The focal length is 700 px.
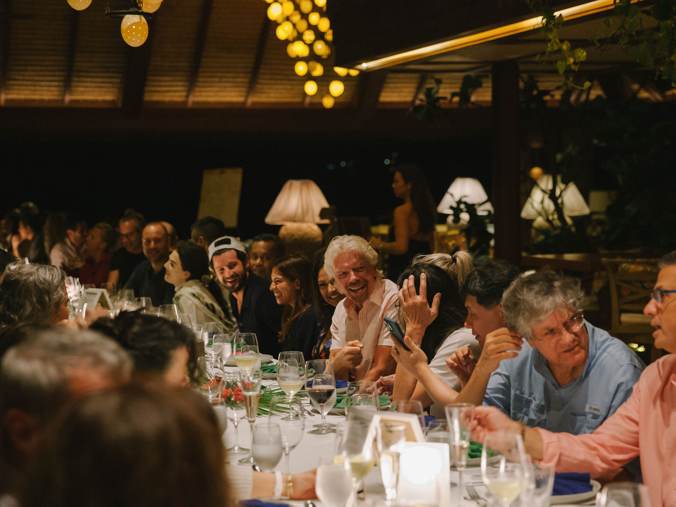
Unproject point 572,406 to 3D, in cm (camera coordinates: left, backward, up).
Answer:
(-75, -225, -49)

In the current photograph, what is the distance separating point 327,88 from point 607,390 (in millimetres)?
8419

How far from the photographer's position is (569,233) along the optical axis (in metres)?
7.84

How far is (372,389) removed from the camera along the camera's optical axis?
202 cm

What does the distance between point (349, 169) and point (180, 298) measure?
9.37m

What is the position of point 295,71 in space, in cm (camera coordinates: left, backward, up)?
(56, -912, 236)

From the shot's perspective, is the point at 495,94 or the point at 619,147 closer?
the point at 495,94

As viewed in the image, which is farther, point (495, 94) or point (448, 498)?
point (495, 94)

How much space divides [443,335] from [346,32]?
316 cm

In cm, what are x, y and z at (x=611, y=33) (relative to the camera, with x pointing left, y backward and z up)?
(-101, -258, 81)

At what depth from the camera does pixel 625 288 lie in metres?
5.60

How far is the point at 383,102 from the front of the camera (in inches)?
417

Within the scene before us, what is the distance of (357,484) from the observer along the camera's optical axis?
1516 millimetres

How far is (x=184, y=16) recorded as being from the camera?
9236 millimetres

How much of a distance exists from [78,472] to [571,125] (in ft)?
29.8

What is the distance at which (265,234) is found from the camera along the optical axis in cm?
537

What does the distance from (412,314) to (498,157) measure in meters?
3.37

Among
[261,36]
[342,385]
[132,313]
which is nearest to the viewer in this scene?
[132,313]

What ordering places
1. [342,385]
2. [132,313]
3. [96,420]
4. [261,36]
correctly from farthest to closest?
1. [261,36]
2. [342,385]
3. [132,313]
4. [96,420]

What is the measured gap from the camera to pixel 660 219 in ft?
25.1

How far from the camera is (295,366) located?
246 cm

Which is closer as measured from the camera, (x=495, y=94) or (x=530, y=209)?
(x=495, y=94)

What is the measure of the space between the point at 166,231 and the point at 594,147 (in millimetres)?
7357
